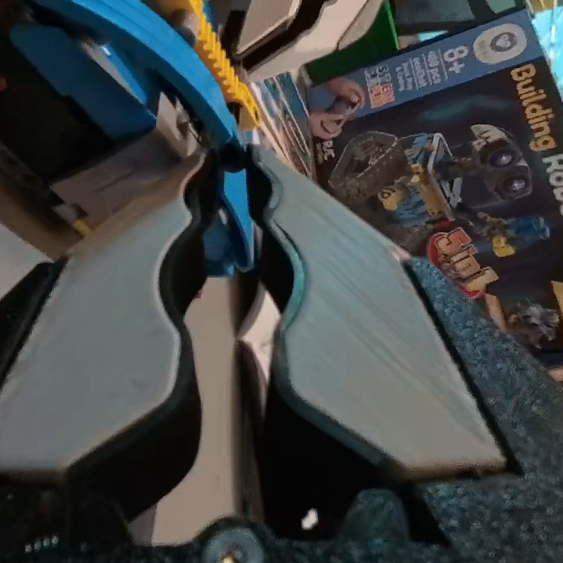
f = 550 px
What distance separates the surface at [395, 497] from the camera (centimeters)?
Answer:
6cm
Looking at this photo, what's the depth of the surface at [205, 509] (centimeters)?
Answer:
22cm
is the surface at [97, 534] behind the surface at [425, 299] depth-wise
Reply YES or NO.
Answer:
NO
